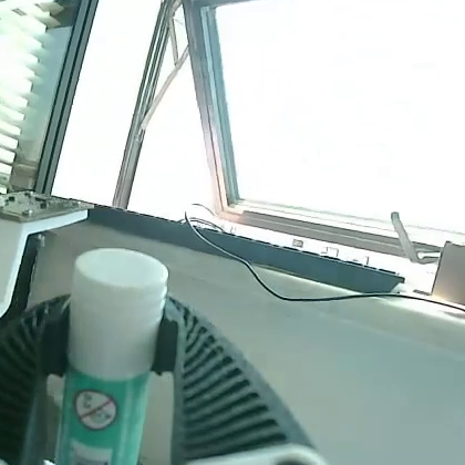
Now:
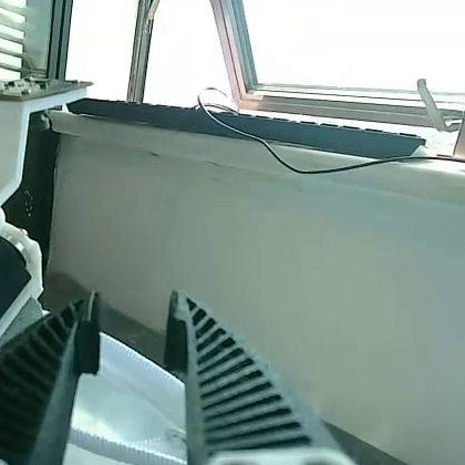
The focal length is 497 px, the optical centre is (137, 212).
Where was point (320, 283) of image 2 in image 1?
[298, 417]
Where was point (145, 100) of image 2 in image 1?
[131, 205]
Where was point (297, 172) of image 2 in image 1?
[280, 298]
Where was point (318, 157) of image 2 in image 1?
[300, 285]
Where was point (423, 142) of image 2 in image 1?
[402, 280]
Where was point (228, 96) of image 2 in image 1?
[212, 212]
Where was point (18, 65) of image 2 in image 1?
[10, 160]
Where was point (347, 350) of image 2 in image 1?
out of view
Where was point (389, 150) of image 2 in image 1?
[369, 284]
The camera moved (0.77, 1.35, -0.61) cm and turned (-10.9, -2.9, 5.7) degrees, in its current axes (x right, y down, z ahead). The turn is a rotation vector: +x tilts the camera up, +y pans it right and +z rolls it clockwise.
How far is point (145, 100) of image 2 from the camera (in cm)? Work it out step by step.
Same point in image 1: (131, 205)
Lens distortion: small
Corrected for the turn = (131, 205) rotated by (10.9, 2.9, -5.7) degrees = (151, 108)
Parallax in y = 108 - 100 = 8 px, too small to triangulate
Depth by eye ~ 89.3 cm
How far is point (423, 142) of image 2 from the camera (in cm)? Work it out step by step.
Same point in image 1: (402, 280)
Lens distortion: small
Corrected for the turn = (402, 280) rotated by (10.9, 2.9, -5.7) degrees = (435, 157)
Parallax in y = 157 - 142 = 15 px
Pixels from centre = 157 - 212 = -55 px
Depth = (focal length * move down - pixels from centre * move ahead) / parallax = (497 * 1.35 - (-55) * (-0.61)) / 15 = (670.95 - 33.55) / 15 = 637.4 / 15 = 42.5 cm
